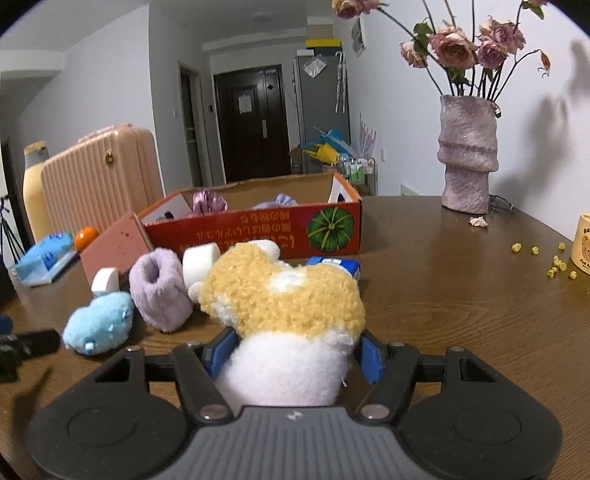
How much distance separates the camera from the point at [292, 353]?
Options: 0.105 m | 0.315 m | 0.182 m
0.105 m

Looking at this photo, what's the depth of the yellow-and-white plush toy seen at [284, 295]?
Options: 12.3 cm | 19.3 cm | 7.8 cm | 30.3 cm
12.3 cm

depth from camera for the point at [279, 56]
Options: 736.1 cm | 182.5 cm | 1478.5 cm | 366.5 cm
366.5 cm

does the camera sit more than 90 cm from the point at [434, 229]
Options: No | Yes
No

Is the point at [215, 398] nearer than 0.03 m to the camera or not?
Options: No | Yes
No

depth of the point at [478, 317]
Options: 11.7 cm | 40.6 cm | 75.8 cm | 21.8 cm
21.8 cm

